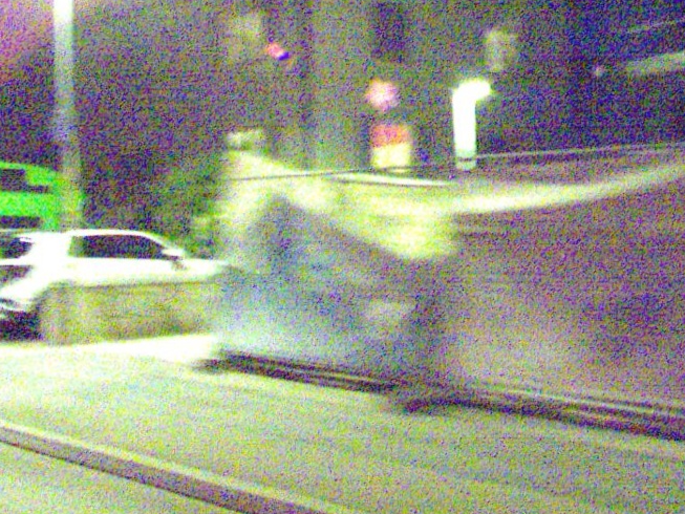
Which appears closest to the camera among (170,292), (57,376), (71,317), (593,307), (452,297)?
(593,307)

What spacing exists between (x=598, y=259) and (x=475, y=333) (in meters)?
1.40

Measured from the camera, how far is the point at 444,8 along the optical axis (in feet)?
86.1

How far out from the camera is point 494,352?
26.8 ft

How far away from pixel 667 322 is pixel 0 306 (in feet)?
37.4

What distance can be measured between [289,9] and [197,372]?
14.8 m

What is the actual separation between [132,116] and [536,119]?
11.1 m

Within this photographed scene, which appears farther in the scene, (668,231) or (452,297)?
(452,297)

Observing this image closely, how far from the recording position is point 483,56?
2700 centimetres

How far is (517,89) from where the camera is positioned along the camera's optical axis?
2786cm

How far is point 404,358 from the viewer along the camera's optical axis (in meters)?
8.98

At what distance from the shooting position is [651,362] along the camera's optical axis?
6.99 metres

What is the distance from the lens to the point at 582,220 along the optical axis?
293 inches

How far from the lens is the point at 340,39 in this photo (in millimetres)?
24051

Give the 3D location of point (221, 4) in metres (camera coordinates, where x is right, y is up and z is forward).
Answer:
(-2.88, 6.07, 26.45)

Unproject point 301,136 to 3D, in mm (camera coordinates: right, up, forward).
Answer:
(-838, 2654, 24026)

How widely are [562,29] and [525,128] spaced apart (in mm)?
3474

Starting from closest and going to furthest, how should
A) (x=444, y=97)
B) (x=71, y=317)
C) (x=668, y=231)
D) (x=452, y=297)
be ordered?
(x=668, y=231), (x=452, y=297), (x=71, y=317), (x=444, y=97)

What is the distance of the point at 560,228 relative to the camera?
300 inches

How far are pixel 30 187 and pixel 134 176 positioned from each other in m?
7.39

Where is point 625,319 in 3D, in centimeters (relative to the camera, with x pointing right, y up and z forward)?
(199, -43, 715)

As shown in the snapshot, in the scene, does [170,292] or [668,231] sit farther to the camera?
[170,292]

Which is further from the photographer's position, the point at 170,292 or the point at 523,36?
the point at 523,36
